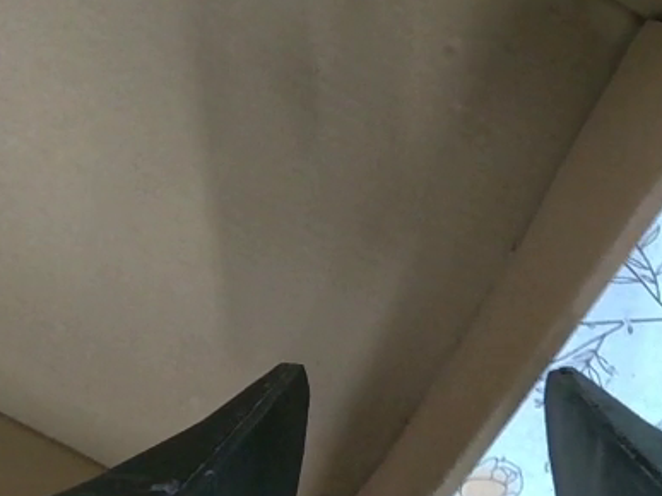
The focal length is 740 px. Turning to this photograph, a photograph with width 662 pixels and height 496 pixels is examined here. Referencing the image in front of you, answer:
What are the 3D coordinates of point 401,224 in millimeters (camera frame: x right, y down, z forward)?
(18, -6, 185)

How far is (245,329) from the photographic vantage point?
20.3cm

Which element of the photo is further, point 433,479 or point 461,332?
point 461,332

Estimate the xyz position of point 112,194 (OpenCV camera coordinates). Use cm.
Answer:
(-5.5, -1.3, 19.8)

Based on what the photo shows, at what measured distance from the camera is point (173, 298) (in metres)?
0.204

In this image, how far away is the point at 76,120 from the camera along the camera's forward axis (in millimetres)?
194

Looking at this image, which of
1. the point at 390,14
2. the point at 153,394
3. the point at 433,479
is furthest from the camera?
the point at 153,394

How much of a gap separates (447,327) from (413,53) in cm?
6.9

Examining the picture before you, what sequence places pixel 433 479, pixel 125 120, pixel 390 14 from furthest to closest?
1. pixel 125 120
2. pixel 390 14
3. pixel 433 479

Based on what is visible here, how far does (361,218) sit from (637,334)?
77mm

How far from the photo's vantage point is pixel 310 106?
0.181 meters

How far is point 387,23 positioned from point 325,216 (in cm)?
4.9

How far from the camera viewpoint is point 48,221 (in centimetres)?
20.4

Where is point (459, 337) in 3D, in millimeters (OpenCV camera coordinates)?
(34, 23, 190)

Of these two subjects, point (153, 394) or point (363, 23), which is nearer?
point (363, 23)

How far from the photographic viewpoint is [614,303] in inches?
7.15

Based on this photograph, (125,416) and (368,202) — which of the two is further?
(125,416)

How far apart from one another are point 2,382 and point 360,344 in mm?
106

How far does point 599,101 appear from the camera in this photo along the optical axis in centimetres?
16.4

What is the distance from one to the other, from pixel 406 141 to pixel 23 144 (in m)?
0.097

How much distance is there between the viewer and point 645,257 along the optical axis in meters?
0.176

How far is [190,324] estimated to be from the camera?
20.5cm

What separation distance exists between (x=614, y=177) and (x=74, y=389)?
16.3 centimetres
